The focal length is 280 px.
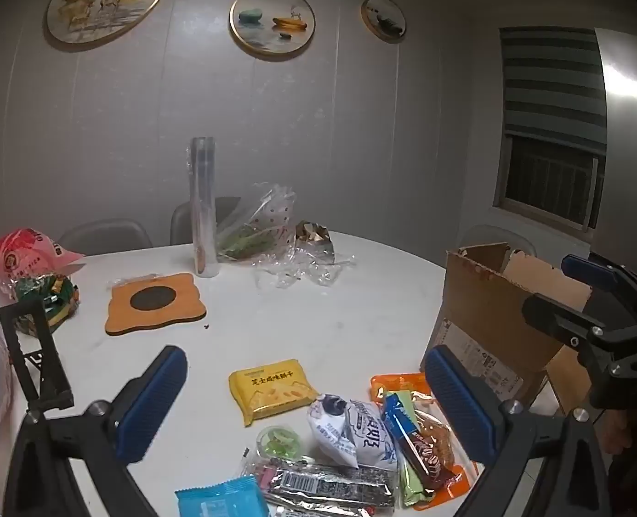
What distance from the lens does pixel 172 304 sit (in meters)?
0.454

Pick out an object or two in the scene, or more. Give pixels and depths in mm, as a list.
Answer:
- yellow biscuit packet (272, 391): 293 mm

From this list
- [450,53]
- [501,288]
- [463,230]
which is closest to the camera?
[501,288]

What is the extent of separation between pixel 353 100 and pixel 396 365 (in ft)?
4.279

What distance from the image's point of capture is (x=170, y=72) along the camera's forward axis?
843mm

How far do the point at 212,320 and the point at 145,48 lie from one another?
113.7 centimetres

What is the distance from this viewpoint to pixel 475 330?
0.267m

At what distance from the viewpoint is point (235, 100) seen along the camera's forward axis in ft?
3.362

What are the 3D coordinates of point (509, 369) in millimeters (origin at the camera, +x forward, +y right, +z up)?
(227, 200, -114)

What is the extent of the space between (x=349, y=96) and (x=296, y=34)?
1.373ft

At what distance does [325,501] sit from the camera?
170 mm

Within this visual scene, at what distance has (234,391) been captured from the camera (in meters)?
0.296

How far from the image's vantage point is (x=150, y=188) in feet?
3.252

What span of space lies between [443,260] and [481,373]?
6.522 ft

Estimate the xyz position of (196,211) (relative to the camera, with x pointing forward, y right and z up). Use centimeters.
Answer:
(53.7, -25.1, 9.7)

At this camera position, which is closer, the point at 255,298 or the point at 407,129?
the point at 255,298

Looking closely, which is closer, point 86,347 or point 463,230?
point 86,347

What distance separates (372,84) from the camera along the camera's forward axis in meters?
1.269
